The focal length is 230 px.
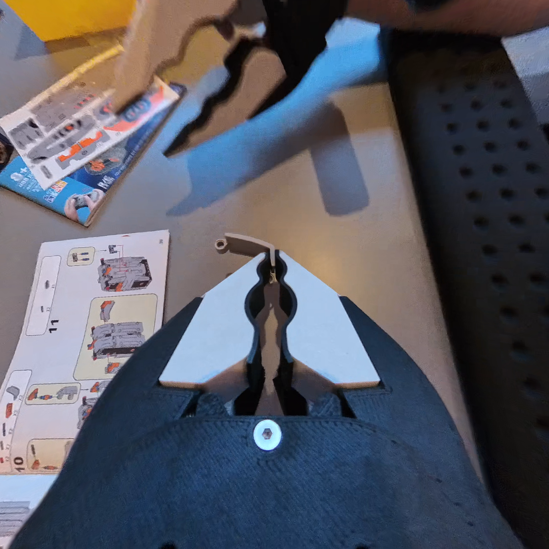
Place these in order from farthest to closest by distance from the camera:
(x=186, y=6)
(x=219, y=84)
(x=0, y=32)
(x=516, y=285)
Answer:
(x=0, y=32), (x=219, y=84), (x=516, y=285), (x=186, y=6)

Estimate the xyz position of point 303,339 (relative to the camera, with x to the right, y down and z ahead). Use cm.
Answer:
(1.0, 2.2, 7.7)

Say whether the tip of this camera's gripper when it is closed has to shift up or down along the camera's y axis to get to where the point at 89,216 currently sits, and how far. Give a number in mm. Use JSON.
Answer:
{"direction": "up", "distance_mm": 40}

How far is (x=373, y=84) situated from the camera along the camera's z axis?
9.27 inches

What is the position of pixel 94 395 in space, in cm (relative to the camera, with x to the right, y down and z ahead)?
(-13.4, 9.0, 17.2)

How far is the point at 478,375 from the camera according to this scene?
148mm

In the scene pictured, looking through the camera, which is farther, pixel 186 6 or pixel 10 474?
pixel 10 474

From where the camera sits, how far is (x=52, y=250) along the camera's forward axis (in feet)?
0.702

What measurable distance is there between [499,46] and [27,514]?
20.40 inches

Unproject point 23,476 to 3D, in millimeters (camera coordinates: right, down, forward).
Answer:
(-179, 144, 164)

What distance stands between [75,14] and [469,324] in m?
0.521

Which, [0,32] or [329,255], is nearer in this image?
[329,255]

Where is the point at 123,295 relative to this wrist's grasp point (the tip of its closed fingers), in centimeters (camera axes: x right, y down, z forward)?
(-12.9, 3.2, 4.4)

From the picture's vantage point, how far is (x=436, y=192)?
0.589 ft

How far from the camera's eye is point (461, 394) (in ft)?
0.516

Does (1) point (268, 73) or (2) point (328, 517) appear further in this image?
(1) point (268, 73)

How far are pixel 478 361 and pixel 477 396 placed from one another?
0.022 m

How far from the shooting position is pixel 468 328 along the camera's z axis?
15.4 centimetres

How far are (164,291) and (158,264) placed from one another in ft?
0.085

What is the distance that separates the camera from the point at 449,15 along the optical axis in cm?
20.0

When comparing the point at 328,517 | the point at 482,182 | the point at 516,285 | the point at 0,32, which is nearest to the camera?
the point at 328,517

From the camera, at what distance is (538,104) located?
31.7 centimetres

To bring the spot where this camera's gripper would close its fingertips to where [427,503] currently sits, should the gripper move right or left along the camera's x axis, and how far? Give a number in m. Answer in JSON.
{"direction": "right", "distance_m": 0.028}

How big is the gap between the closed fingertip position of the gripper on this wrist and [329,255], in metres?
0.061

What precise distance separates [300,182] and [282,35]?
9.6 centimetres

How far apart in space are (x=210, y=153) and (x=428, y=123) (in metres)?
0.198

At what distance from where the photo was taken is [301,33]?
0.144 meters
